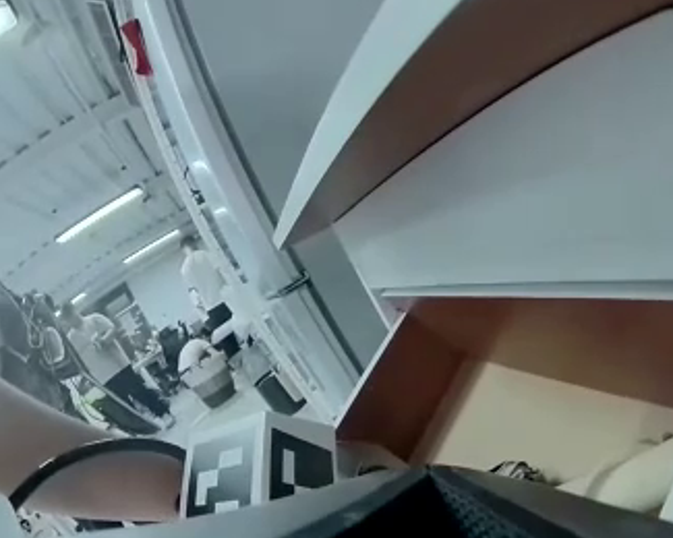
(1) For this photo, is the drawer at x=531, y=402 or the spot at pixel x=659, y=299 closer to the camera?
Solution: The spot at pixel x=659, y=299.
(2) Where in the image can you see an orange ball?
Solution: Orange ball not found.
